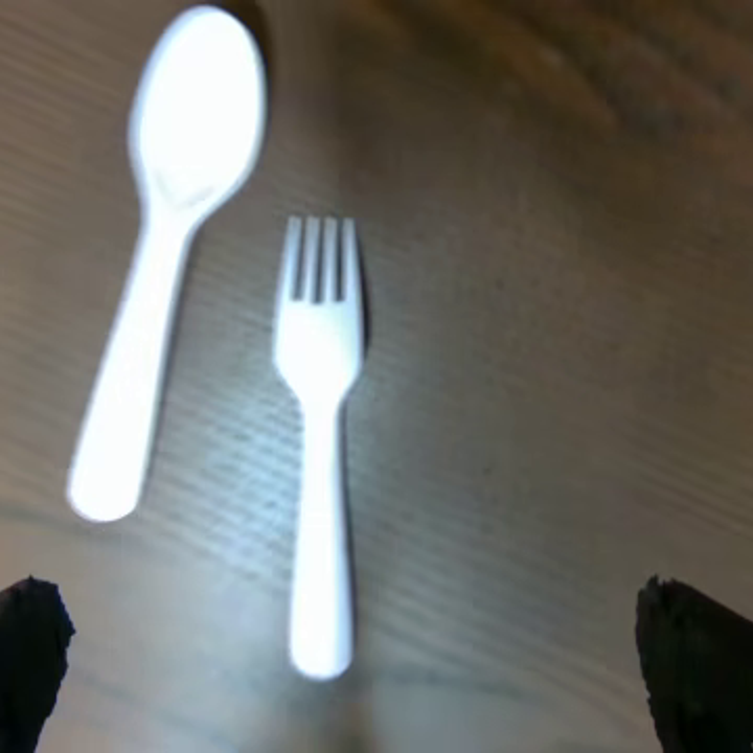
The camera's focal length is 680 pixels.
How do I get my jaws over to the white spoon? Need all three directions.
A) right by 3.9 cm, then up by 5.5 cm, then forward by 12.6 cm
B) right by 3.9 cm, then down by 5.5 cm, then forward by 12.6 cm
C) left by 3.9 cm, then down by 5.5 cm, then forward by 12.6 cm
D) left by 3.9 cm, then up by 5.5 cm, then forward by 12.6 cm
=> D
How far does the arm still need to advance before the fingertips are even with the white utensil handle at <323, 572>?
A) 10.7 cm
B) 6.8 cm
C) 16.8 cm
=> A
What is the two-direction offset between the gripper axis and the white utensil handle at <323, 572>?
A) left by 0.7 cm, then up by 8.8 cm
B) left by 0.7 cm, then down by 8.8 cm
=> B
